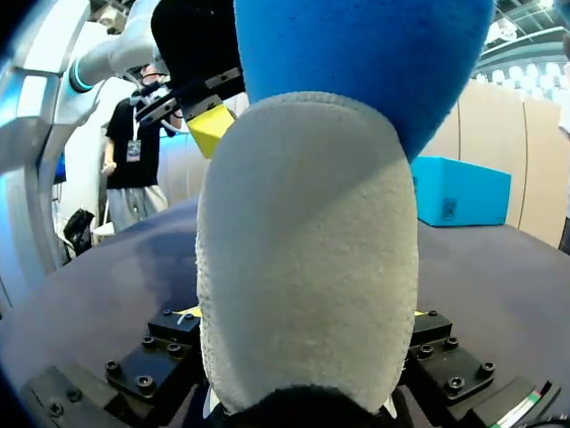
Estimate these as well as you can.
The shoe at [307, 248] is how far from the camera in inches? 1.9
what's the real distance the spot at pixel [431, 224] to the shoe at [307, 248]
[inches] 16.7
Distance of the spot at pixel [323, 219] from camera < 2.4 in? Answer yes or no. yes
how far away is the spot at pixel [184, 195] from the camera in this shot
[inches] 77.1
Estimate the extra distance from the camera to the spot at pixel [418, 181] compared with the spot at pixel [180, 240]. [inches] 3.7
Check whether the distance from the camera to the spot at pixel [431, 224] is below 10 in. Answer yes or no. no
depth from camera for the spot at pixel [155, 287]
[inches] 7.2
